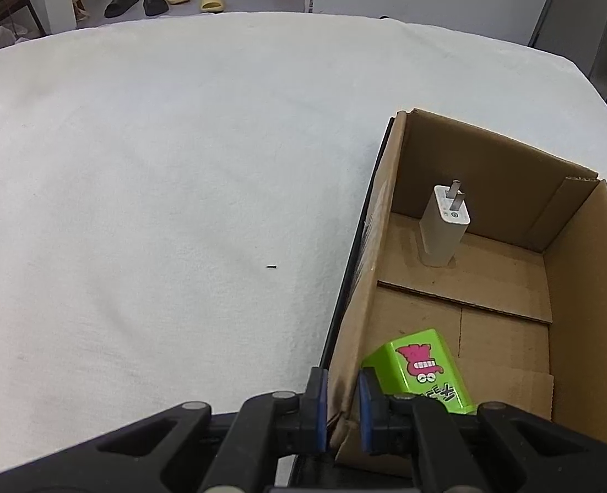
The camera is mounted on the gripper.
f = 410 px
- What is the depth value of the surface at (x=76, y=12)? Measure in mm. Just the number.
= 1595
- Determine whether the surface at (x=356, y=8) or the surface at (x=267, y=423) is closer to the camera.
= surface at (x=267, y=423)
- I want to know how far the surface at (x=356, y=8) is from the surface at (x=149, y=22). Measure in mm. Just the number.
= 1165
